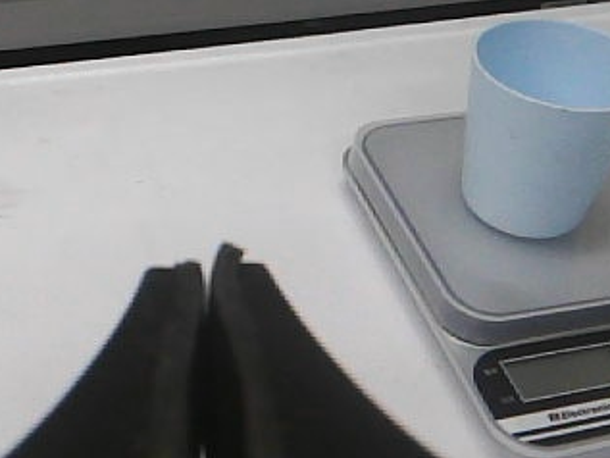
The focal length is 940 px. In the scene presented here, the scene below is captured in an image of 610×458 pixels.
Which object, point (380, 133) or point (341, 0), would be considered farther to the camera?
point (341, 0)

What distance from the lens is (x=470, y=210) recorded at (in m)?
0.472

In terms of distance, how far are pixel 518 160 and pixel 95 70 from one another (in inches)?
11.75

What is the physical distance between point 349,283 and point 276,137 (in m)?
0.124

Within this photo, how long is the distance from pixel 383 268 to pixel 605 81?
138 mm

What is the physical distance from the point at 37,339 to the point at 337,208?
6.99 inches

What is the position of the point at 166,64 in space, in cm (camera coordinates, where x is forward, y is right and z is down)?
(61.5, -9.1, -10.9)

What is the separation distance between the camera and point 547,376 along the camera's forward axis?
42.2 centimetres

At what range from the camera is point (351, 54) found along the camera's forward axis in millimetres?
644

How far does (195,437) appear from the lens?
3.98 inches

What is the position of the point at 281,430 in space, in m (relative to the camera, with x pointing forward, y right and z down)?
(0.081, -0.002, 0.016)

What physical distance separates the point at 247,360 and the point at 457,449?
0.335 meters

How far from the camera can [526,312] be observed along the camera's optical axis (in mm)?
429

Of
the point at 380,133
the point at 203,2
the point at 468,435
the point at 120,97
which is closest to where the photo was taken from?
the point at 468,435

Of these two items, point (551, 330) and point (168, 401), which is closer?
point (168, 401)

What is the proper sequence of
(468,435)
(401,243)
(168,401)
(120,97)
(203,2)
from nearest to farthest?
1. (168,401)
2. (468,435)
3. (401,243)
4. (120,97)
5. (203,2)

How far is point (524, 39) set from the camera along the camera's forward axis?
0.454 meters

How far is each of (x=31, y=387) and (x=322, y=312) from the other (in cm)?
13.9

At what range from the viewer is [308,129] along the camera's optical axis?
574 mm

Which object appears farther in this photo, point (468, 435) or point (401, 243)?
point (401, 243)

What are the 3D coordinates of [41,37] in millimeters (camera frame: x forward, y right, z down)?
(600, -173, -125)

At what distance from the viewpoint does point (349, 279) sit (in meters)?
0.482

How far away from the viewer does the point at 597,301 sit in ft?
1.436
